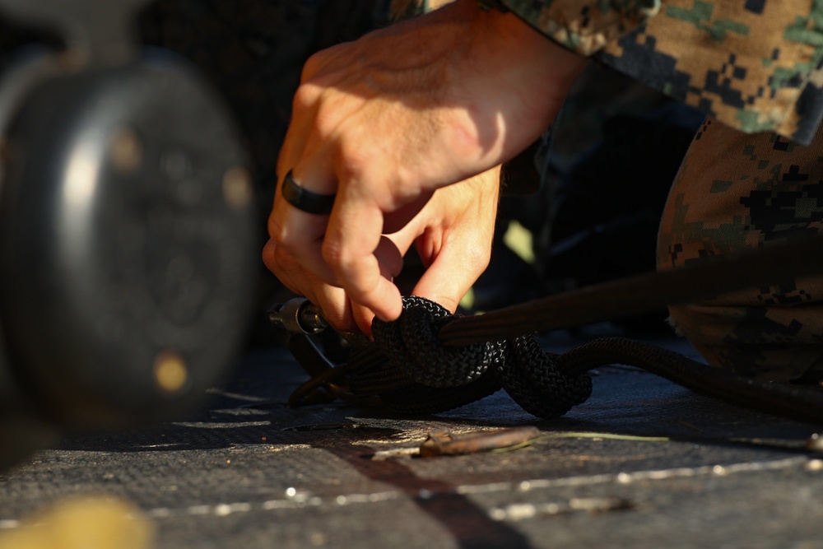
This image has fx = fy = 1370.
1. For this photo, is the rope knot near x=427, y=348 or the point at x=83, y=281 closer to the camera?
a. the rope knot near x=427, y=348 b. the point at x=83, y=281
b
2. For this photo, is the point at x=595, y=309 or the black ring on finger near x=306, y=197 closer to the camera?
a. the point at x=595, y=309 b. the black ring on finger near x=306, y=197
a
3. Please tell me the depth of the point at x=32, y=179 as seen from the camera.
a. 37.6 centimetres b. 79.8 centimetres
a
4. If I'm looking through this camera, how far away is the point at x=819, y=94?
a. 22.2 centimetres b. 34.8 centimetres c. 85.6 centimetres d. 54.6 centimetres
d
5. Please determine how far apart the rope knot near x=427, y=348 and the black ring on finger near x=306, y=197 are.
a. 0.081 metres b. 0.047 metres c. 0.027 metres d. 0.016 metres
a
